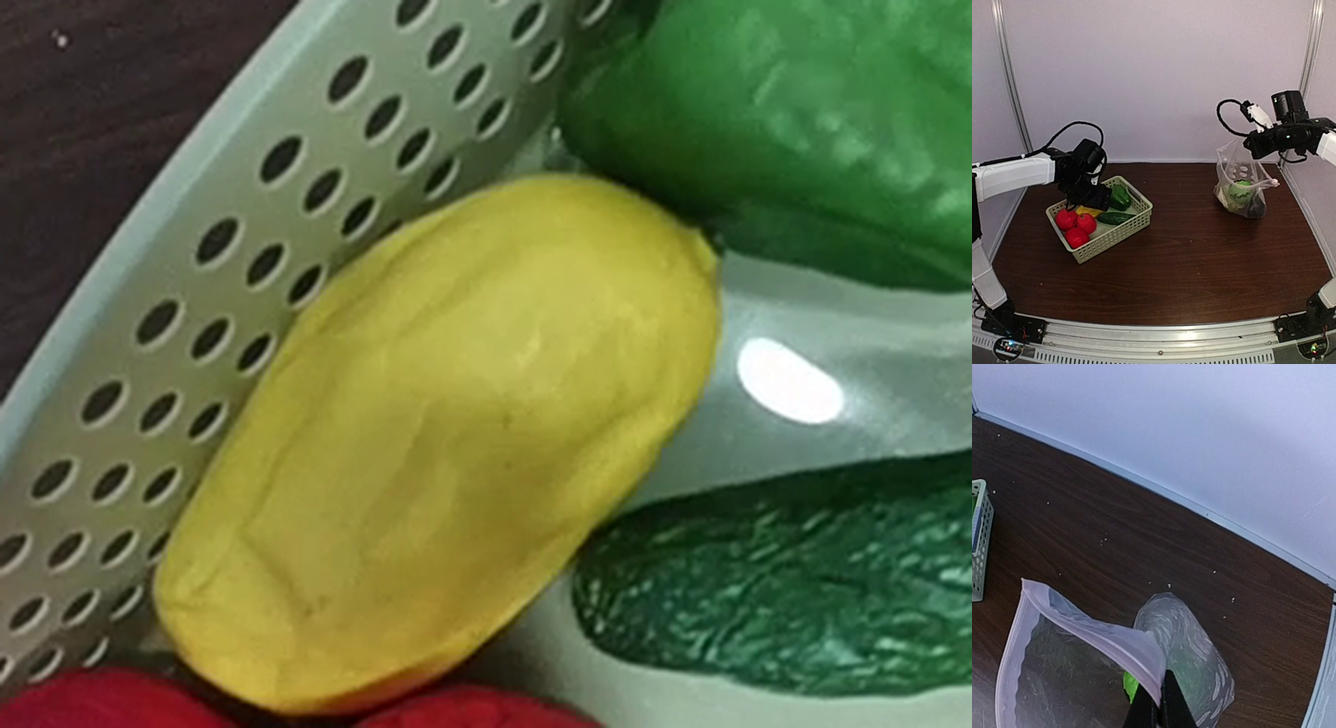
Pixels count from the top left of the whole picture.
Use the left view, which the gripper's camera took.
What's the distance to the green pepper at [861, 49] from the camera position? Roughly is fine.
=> 131 millimeters.
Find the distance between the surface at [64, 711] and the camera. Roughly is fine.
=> 161 millimeters.
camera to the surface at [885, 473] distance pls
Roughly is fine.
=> 157 millimeters.
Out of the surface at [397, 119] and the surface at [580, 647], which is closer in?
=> The surface at [397, 119].
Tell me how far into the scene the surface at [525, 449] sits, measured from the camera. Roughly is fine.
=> 153 millimeters.
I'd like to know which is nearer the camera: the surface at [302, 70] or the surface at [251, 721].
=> The surface at [302, 70].
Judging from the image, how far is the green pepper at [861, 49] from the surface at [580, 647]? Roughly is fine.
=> 122 millimeters.
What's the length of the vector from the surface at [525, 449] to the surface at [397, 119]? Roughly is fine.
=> 57 millimeters.
